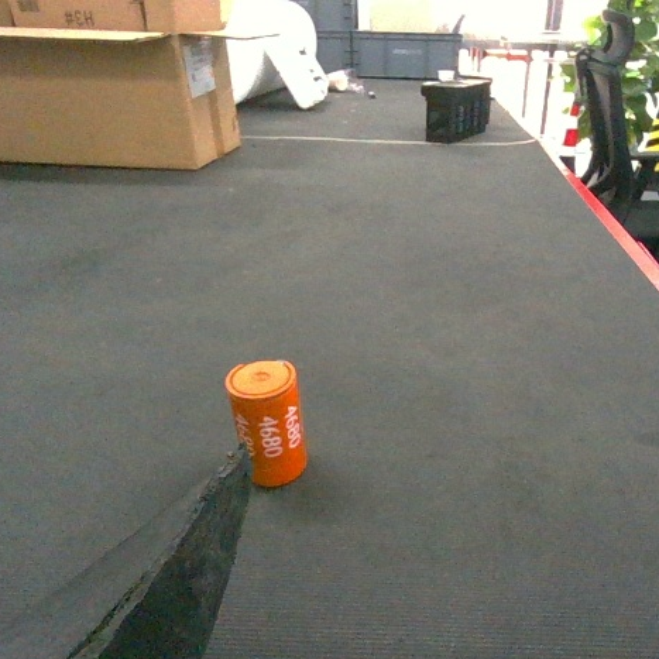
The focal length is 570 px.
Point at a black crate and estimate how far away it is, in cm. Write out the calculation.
Pixel: (459, 106)
Edge pixels: (455, 81), (461, 138)
Apparent size = √((461 − 455)² + (138 − 81)²) = 57 px
True size ≈ 13.9 cm
Distance = focal length × true size / apparent size = 570 × 13.9 / 57 = 139.0 cm
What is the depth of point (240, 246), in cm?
79.5
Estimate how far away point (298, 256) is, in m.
0.769
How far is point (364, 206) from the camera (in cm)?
96.4
